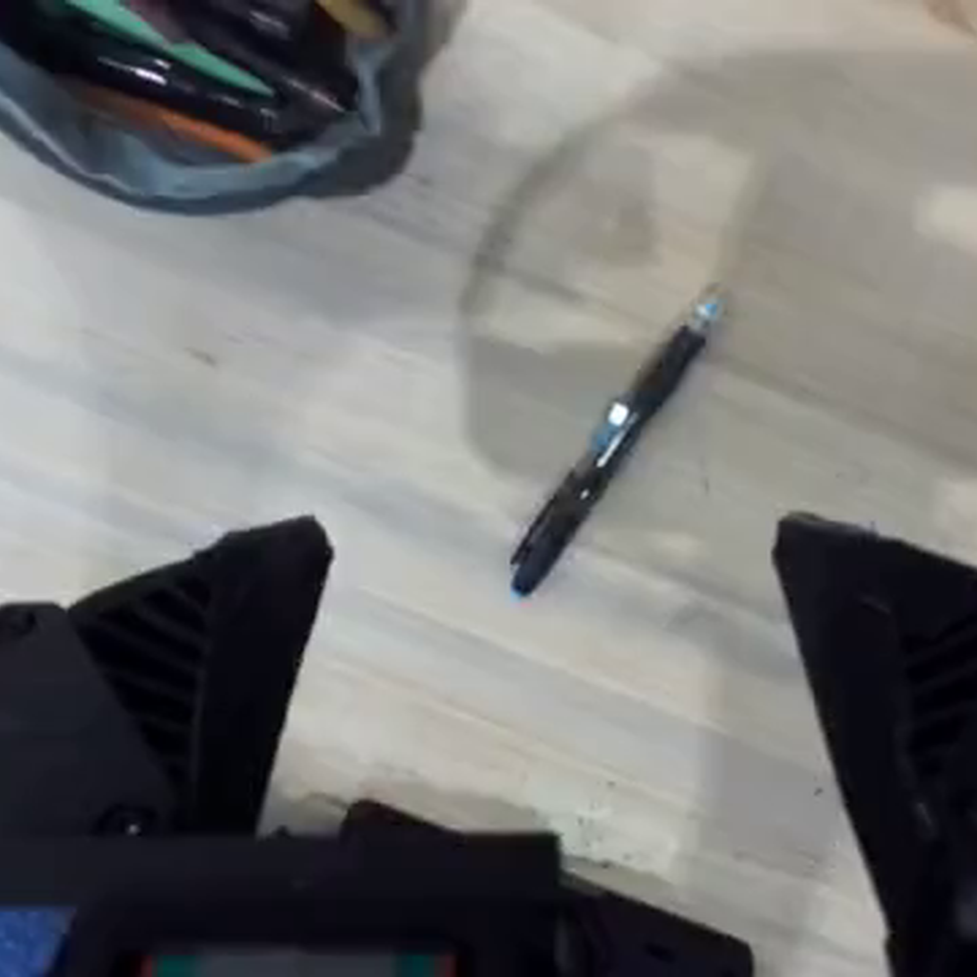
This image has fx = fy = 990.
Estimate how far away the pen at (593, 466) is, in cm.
38.9
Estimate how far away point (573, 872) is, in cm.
45.5
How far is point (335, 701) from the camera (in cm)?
43.8
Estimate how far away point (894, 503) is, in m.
0.386
